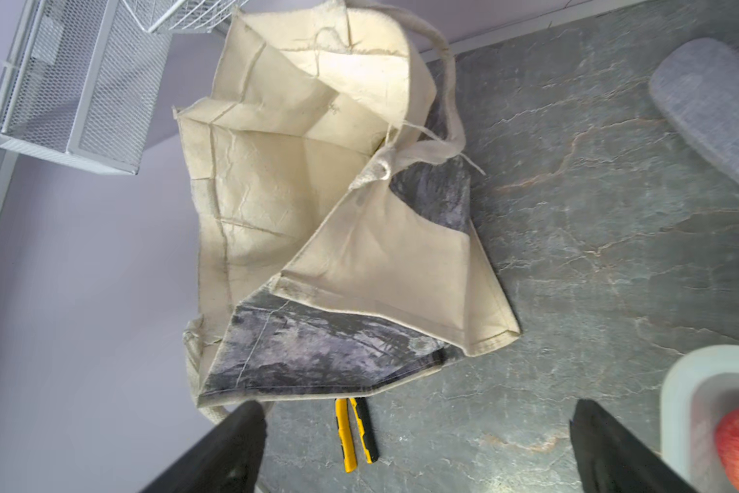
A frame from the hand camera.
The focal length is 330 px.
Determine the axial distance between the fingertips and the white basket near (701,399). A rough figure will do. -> 7 cm
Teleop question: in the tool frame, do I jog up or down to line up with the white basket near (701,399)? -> down
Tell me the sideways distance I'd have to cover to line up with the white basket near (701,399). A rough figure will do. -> 18 cm to the right
